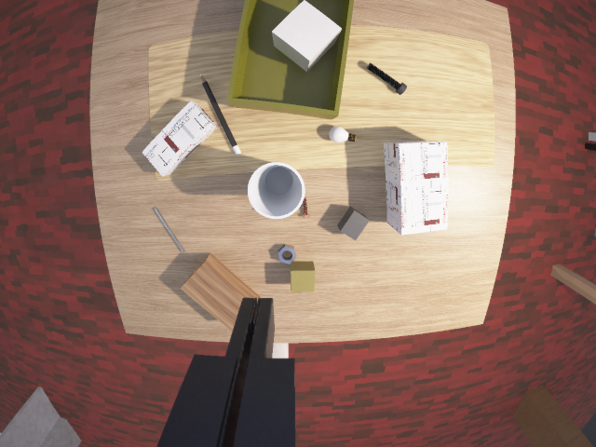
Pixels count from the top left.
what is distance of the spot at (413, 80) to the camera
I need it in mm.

394 mm

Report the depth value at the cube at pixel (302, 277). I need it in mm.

435 mm

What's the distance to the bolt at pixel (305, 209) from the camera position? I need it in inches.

17 in

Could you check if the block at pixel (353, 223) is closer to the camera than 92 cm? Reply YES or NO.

YES

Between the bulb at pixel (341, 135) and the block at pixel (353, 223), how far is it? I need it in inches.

5 in

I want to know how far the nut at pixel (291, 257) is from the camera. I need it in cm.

46 cm

